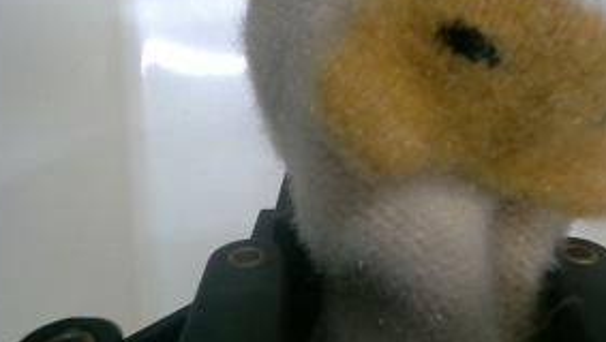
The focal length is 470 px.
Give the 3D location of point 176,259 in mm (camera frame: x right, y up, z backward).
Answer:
(-49, -35, -188)

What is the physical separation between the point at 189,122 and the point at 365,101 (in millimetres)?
146

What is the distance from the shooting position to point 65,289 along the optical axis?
18.3 cm

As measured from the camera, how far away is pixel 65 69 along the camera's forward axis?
19.3 cm

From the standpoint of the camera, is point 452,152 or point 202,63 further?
point 202,63

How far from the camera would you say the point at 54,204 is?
186 mm

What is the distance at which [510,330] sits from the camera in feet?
0.211

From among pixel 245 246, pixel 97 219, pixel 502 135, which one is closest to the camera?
pixel 502 135

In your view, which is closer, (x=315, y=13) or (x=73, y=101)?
(x=315, y=13)

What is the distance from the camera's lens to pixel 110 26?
0.197 metres

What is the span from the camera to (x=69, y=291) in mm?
183

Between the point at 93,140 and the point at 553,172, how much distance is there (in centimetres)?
17.5

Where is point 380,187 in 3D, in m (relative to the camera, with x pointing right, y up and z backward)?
(0.010, -0.002, -0.062)

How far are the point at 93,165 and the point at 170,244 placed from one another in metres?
0.042

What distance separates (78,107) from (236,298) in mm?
151

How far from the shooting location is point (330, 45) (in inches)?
2.42

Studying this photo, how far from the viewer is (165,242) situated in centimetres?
18.9

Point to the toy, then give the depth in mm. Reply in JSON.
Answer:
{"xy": [478, 97], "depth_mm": 57}
